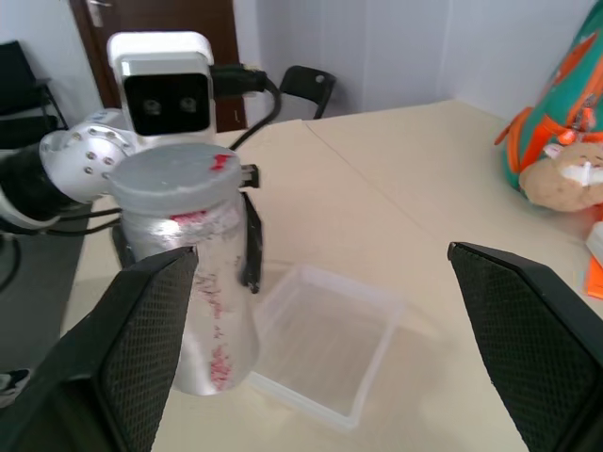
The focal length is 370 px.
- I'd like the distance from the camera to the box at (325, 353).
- 30.2 cm
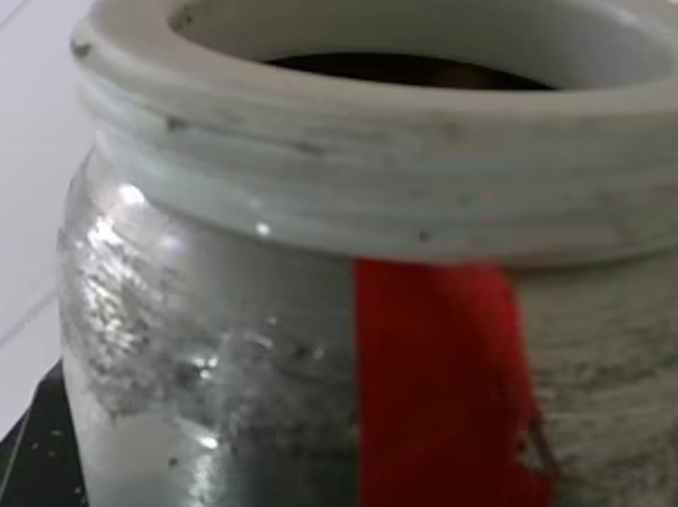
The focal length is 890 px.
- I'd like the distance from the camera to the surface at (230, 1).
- 6.5 cm
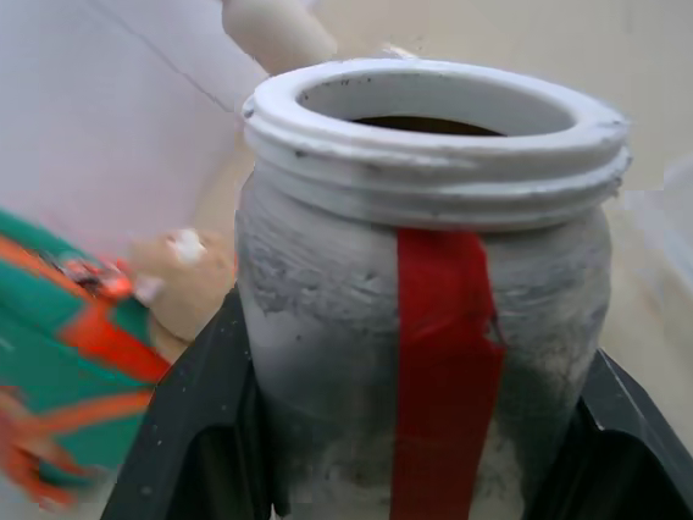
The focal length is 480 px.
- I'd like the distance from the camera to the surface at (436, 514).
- 6.2 cm
